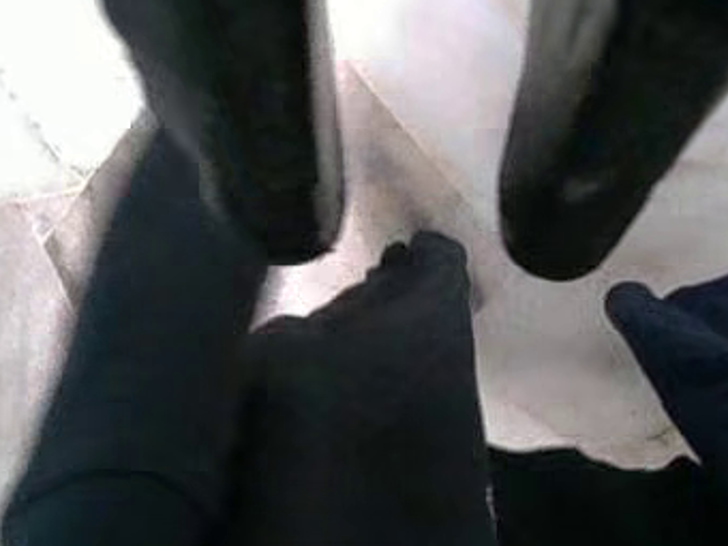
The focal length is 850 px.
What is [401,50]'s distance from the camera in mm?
648

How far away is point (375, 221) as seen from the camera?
0.68 metres

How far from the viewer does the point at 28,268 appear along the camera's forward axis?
0.71 metres

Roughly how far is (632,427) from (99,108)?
505 mm

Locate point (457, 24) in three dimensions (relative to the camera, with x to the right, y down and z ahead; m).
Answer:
(0.070, -0.185, 0.640)

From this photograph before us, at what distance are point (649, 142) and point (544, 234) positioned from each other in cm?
1.9

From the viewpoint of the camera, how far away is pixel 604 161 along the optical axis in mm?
74

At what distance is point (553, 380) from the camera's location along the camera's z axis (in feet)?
2.31

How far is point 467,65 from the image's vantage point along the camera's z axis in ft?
2.12

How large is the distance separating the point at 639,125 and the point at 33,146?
0.68m

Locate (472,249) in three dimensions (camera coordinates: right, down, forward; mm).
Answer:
(88, -19, 682)

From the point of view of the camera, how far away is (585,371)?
700 mm

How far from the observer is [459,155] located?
0.66 meters

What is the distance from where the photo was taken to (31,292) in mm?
715

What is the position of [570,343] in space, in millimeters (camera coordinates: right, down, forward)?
(171, 58, 694)
